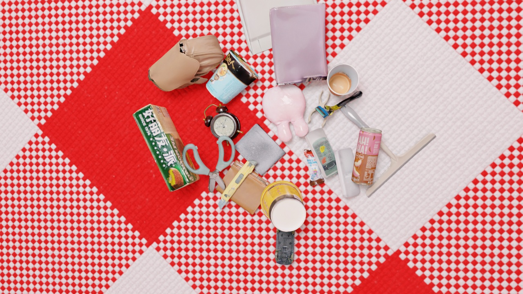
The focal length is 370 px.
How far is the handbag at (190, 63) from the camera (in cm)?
99.9
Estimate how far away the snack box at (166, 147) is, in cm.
105.2
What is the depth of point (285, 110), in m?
1.009
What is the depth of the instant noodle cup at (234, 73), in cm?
103.2
